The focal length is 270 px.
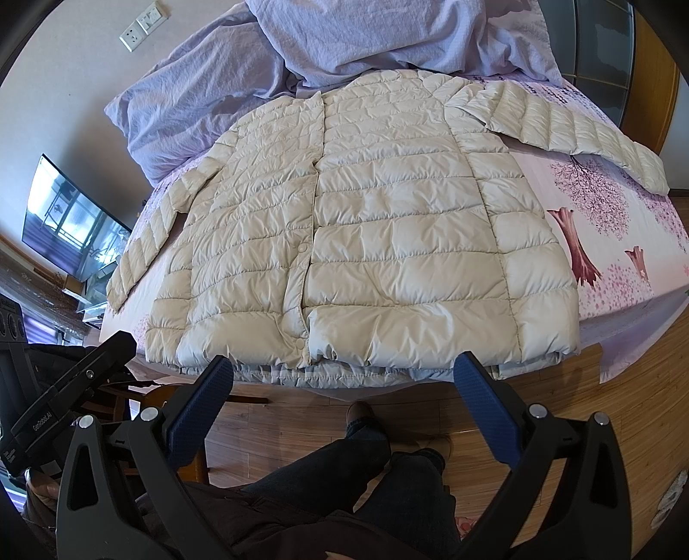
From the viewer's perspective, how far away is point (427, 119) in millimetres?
348

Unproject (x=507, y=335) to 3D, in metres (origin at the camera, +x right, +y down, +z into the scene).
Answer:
(0.147, 0.049, 0.204)

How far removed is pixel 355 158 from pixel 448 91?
24.3 centimetres

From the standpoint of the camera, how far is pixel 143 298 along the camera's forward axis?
17.72 inches

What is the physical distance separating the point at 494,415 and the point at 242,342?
25.4 cm

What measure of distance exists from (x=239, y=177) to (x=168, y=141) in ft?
1.525

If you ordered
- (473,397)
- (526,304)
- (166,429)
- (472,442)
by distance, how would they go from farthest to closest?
1. (472,442)
2. (526,304)
3. (473,397)
4. (166,429)

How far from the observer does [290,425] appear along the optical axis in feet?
3.077

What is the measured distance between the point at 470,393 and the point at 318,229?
259mm

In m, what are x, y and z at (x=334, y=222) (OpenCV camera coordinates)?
(-0.011, -0.069, 0.312)

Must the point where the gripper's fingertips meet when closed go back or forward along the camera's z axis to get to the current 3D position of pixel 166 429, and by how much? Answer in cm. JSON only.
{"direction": "back", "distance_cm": 6.5}

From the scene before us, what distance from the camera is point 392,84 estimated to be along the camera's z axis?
0.417m

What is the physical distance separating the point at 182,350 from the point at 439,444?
80.7 cm

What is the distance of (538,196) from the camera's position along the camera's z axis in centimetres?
25.6

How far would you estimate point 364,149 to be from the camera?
0.348m

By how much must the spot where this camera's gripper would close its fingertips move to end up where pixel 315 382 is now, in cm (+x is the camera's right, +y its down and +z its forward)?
(-3.1, 6.9, 13.1)

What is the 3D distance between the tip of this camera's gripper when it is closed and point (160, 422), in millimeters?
91

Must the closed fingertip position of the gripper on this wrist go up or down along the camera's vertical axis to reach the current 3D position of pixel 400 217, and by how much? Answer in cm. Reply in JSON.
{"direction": "up", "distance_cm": 10.5}

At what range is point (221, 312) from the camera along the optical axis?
30.1 cm

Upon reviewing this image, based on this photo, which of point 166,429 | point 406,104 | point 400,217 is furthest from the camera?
point 406,104

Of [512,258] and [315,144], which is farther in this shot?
[315,144]

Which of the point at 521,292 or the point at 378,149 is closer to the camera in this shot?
the point at 521,292

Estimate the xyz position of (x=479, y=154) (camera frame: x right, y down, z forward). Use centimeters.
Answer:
(17.7, -16.5, 28.6)

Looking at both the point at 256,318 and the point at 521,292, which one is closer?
the point at 521,292

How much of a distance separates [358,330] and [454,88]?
0.453 m

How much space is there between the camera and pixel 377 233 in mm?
284

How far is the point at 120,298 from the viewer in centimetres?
47.2
